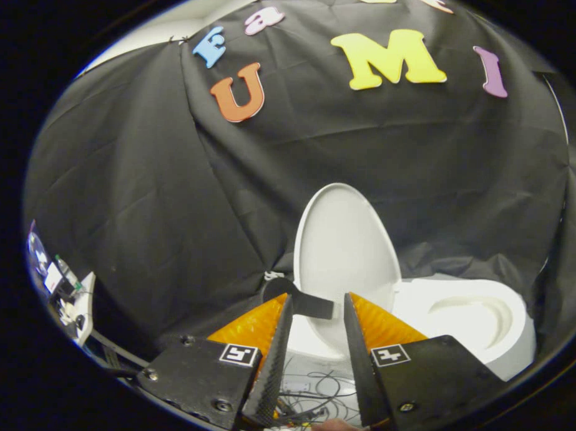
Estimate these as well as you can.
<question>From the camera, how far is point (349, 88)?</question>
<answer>~66.2cm</answer>
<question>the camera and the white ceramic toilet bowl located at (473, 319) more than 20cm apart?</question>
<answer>yes</answer>
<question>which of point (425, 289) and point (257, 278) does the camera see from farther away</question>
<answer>point (257, 278)</answer>
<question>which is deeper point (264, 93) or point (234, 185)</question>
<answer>point (234, 185)</answer>
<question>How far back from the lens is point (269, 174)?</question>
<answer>~119.3cm</answer>
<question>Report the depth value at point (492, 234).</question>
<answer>~64.7cm</answer>
